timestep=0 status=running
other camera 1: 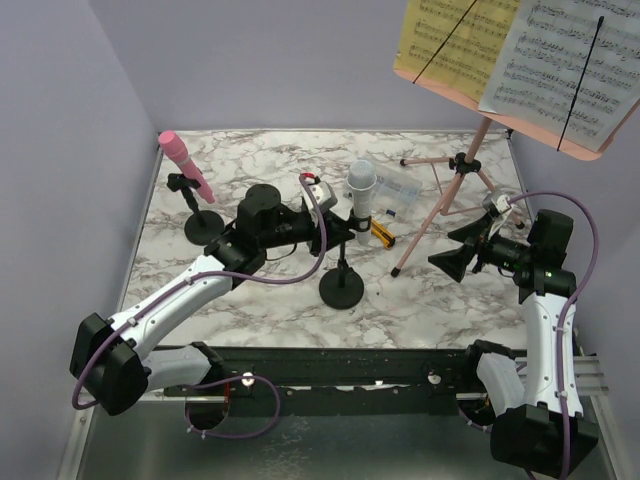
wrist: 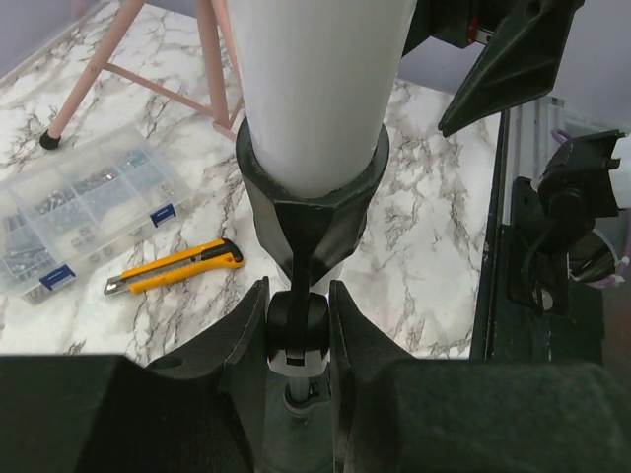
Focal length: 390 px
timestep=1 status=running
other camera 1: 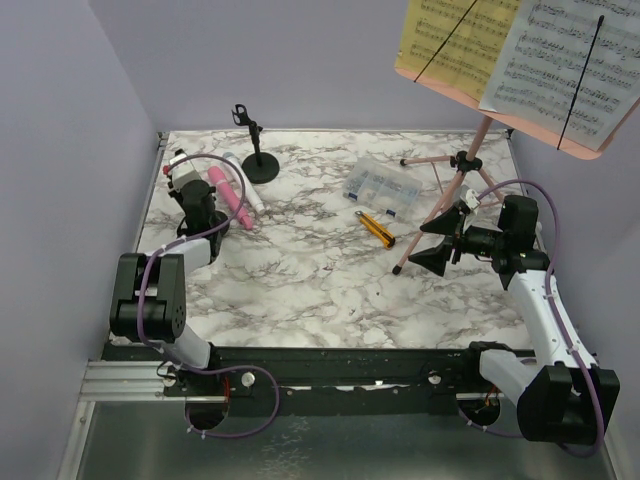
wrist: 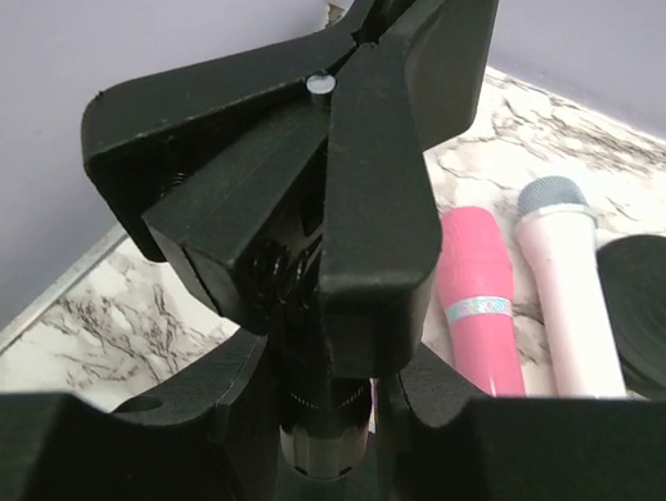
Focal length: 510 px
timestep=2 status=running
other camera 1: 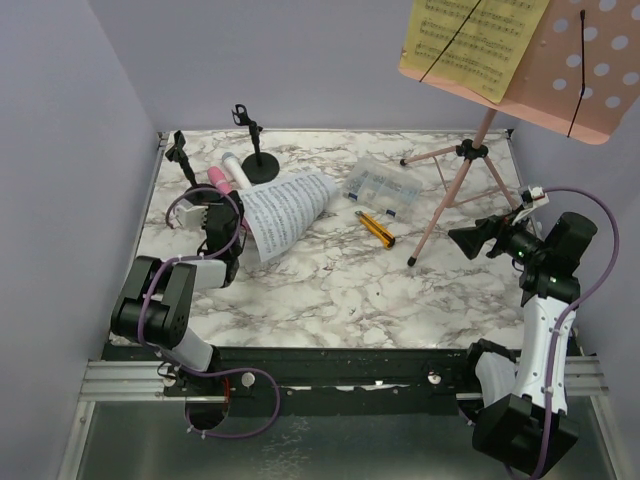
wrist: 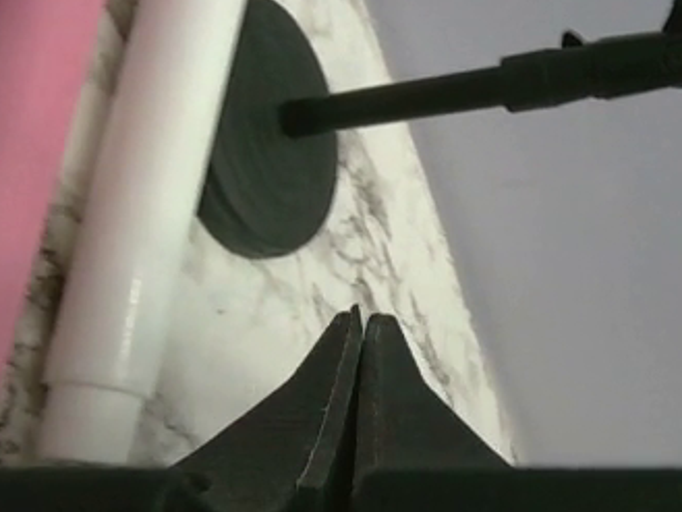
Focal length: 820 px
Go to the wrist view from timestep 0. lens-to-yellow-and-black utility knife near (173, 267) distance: 0.42 metres.
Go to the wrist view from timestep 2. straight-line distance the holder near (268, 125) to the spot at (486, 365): 0.35 metres.
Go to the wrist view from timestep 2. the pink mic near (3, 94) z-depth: 0.21 metres.
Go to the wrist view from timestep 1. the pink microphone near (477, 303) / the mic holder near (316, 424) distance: 0.18 metres.
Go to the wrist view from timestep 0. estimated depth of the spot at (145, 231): 0.44 metres.
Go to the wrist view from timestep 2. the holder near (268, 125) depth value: 0.34 metres.
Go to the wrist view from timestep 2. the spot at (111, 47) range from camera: 0.28 metres.
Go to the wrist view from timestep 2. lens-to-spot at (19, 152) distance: 0.21 metres.
